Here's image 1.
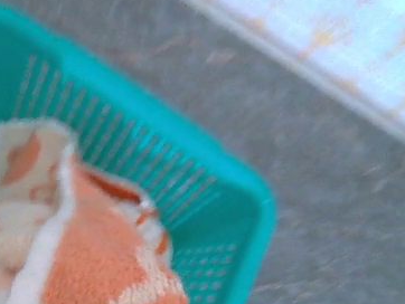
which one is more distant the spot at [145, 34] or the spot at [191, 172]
spot at [145, 34]
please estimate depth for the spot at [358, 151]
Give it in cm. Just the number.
54.5
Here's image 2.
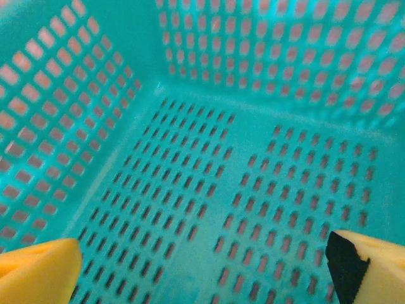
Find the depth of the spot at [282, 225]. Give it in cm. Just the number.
16.5
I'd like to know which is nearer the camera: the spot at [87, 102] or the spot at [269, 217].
spot at [269, 217]
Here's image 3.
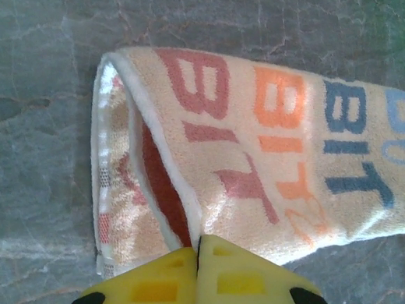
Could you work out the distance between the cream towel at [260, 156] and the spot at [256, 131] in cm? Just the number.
1.4
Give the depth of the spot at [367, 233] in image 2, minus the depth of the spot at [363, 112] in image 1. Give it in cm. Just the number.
-42.3
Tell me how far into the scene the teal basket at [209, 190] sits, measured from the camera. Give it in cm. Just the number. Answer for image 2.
19.0
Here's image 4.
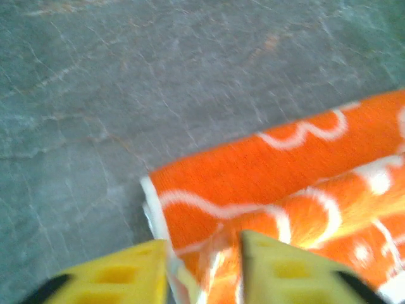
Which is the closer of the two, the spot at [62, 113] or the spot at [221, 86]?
spot at [62, 113]
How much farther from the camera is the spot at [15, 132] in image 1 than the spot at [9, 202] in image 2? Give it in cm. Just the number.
18.4
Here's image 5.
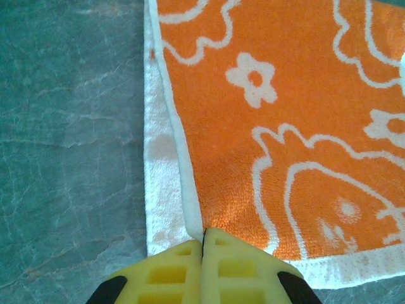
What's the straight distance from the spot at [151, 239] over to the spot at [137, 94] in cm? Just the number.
11.8
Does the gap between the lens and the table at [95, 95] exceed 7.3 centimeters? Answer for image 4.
yes
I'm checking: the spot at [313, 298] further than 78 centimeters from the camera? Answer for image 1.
no
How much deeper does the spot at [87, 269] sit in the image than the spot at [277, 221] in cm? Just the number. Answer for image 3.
2.4
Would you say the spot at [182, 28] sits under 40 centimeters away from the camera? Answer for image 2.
yes
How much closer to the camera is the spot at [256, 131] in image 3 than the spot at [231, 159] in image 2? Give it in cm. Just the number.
2.7
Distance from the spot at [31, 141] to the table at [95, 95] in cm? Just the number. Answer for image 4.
5.0
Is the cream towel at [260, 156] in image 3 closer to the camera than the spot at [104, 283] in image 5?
no
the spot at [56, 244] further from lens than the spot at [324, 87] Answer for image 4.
no
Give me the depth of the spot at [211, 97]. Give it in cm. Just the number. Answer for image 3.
15.0
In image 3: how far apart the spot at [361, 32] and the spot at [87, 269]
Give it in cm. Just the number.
26.9
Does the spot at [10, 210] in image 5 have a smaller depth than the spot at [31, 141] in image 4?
no
